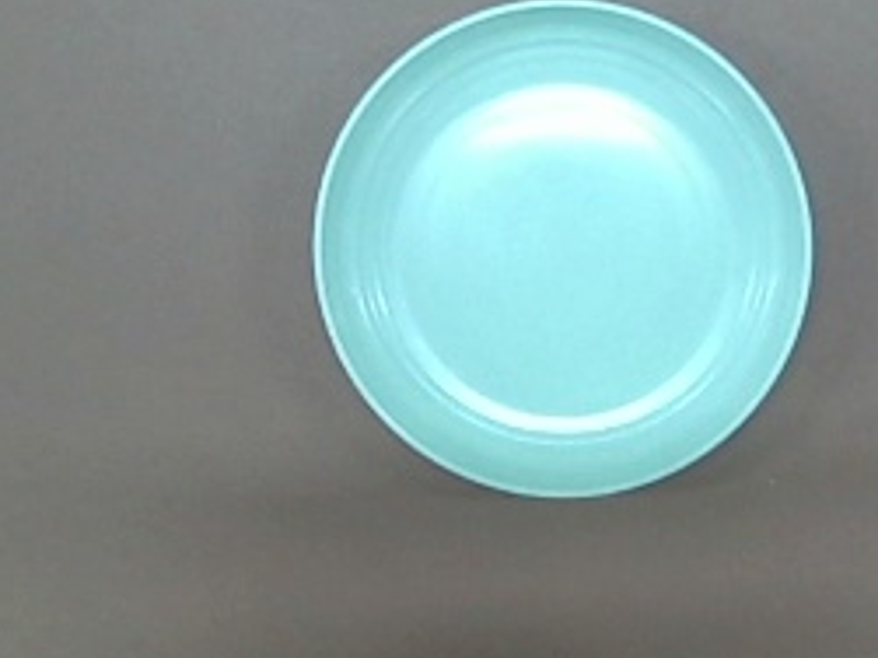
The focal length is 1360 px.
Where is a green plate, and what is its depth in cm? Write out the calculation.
Pixel: (561, 204)
Edges: (563, 1), (563, 495)
Size in the image = 495 - 1 = 494 px
Real size ≈ 19.6 cm
Distance from the camera = focal length * real size / size in the image = 1360 * 19.6 / 494 = 54.0 cm
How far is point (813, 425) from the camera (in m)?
0.58
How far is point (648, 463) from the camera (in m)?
0.56
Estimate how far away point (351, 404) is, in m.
0.57
